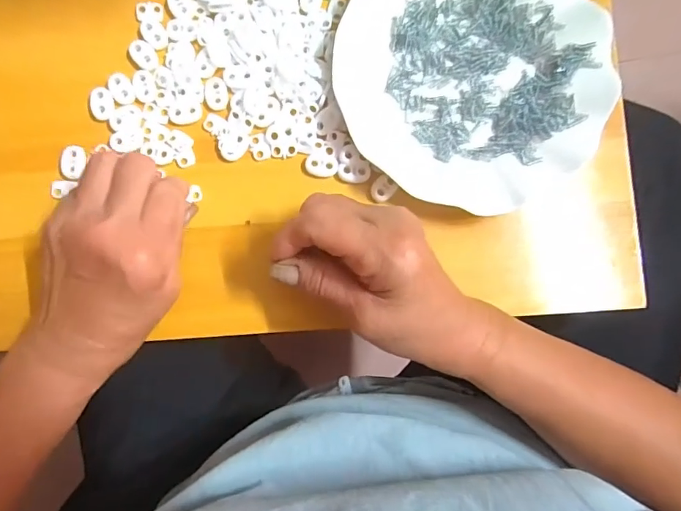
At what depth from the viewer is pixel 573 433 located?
0.28 m

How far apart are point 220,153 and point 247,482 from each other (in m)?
0.21

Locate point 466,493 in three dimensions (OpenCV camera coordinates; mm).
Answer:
(59, 113, 226)

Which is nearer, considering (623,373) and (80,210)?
(80,210)

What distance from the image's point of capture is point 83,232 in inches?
9.47

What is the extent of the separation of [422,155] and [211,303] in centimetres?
17.6

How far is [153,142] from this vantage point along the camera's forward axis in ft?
1.03

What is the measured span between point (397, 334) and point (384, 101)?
168mm

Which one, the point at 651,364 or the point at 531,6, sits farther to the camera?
the point at 651,364

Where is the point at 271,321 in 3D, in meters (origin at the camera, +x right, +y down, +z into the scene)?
(-0.048, 0.045, 0.313)

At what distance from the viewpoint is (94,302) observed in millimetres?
241

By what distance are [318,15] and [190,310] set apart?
0.738 ft

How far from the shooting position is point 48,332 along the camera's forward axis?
242mm

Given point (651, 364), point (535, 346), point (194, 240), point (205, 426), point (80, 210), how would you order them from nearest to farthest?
point (80, 210), point (535, 346), point (194, 240), point (205, 426), point (651, 364)

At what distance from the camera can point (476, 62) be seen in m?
0.34

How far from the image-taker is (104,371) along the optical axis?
258mm

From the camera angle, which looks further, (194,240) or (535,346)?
(194,240)

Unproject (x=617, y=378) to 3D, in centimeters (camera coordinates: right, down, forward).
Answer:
(16.4, 7.4, 29.4)

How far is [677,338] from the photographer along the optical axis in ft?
1.27

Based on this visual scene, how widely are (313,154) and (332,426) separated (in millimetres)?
179

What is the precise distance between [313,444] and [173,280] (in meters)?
0.13

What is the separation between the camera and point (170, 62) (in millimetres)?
317

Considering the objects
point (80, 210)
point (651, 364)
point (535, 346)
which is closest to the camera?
point (80, 210)
